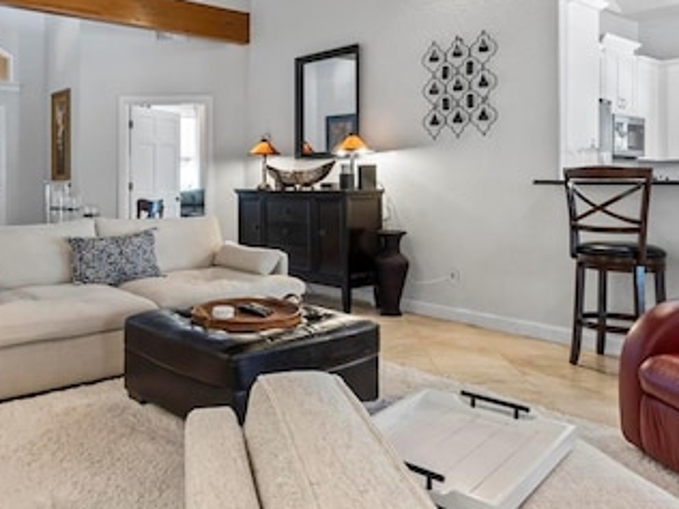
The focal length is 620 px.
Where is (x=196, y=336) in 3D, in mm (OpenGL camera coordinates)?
(-582, -326, -2487)

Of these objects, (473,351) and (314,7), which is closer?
(473,351)

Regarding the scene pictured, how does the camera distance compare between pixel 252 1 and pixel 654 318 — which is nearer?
pixel 654 318

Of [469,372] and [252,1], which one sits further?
[252,1]

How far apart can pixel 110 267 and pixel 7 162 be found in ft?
15.1

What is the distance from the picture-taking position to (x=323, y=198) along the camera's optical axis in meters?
4.95

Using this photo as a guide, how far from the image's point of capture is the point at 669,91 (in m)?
6.74

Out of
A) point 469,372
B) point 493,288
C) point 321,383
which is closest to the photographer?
point 321,383

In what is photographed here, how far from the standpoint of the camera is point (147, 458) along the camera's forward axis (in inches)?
88.7

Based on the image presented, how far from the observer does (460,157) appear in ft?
15.6

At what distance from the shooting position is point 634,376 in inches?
101

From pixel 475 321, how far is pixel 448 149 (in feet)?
4.11

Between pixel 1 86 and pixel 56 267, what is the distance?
472 centimetres

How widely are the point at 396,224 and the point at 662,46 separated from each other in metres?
3.68

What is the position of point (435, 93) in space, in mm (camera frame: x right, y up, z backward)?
(694, 1233, -4821)

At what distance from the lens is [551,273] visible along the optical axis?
444 cm

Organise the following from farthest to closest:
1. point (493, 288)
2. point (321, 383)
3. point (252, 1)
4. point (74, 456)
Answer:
1. point (252, 1)
2. point (493, 288)
3. point (74, 456)
4. point (321, 383)

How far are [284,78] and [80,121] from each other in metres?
2.26

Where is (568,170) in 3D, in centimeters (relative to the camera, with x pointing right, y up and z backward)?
(125, 50, -383)

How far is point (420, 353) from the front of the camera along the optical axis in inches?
156

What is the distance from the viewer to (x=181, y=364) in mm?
2454

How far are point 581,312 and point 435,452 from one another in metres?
2.57

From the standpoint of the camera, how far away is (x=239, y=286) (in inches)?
141
